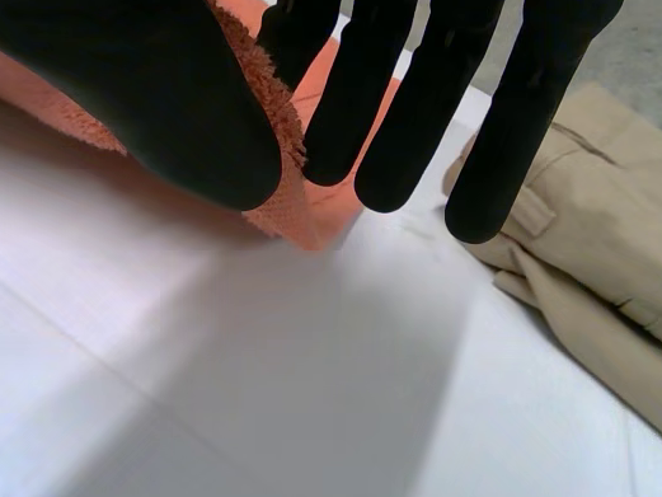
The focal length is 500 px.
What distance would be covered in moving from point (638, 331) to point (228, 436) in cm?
16.8

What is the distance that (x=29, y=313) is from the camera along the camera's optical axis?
0.135m

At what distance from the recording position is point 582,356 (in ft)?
0.696

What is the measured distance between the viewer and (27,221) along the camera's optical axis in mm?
156

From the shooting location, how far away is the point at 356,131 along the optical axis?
132 millimetres

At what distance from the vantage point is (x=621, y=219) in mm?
201

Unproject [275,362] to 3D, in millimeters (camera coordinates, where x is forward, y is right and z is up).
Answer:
(156, -17, -35)

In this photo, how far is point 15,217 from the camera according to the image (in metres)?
0.156

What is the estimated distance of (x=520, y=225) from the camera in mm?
223

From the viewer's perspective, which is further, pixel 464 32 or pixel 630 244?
pixel 630 244

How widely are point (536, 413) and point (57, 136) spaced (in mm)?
206

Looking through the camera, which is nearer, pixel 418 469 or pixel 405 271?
pixel 418 469

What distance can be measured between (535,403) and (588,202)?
83mm

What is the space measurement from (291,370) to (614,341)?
13.7cm

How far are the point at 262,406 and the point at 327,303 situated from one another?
0.163 feet

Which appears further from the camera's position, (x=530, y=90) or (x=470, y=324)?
(x=470, y=324)

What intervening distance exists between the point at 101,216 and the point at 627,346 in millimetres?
207

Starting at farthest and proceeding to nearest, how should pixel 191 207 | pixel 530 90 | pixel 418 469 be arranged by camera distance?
pixel 191 207, pixel 418 469, pixel 530 90

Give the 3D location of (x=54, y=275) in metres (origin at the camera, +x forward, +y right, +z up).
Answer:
(0.146, -0.082, -0.008)

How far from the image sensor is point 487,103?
1.745 feet

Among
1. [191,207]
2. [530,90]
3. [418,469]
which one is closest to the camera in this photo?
[530,90]

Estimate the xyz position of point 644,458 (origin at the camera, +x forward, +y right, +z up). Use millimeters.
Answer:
(187, 114, -76)

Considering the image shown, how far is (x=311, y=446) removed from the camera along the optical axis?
5.56 inches
